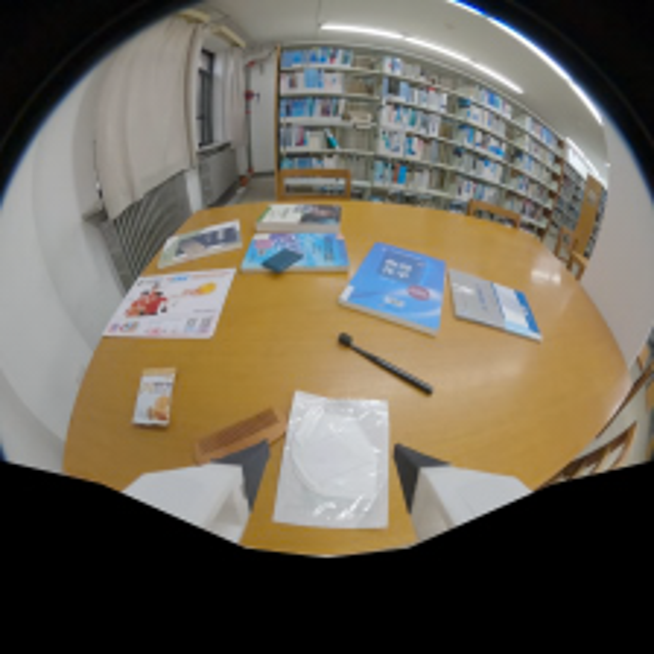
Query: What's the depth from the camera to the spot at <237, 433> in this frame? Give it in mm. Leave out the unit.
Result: 320
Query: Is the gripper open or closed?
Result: It is open
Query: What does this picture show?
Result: A gripper reaches over a wooden table holding books, a comb, a black brush-like item and a clear plastic packet, with full bookshelves in the background.
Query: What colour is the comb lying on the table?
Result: Brown
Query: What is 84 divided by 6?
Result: 14
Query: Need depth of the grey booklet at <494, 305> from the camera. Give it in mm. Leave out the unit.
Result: 530
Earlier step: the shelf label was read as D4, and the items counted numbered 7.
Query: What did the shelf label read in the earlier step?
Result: D4
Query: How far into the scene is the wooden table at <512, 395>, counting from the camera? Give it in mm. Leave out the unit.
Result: 367
